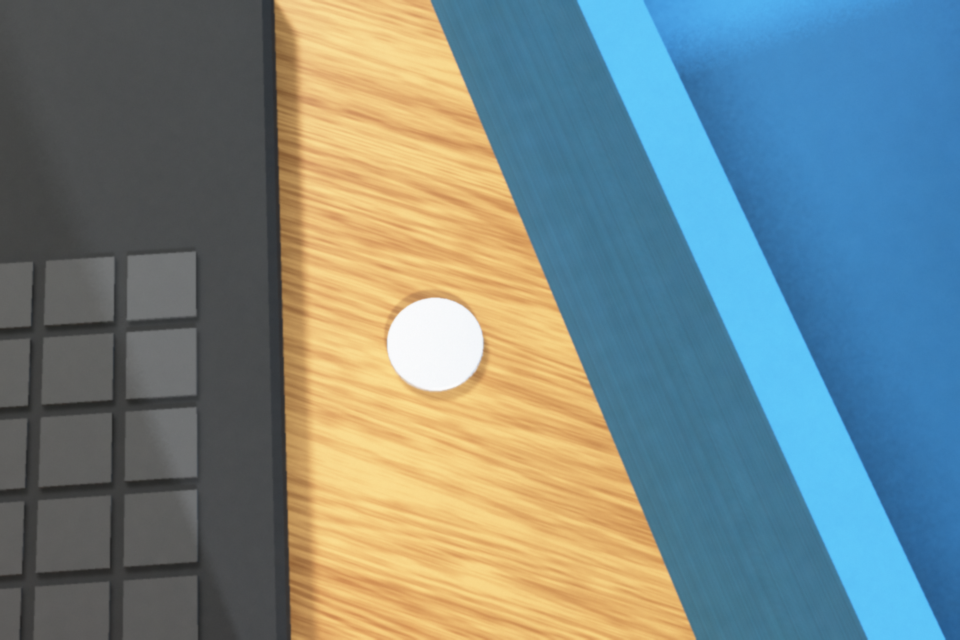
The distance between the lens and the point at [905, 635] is 19.7 cm.
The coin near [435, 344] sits 33.5 cm from the camera.
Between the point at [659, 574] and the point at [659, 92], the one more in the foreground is the point at [659, 92].
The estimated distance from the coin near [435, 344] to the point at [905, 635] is 15.9 cm.
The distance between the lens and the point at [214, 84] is 34.6 cm.
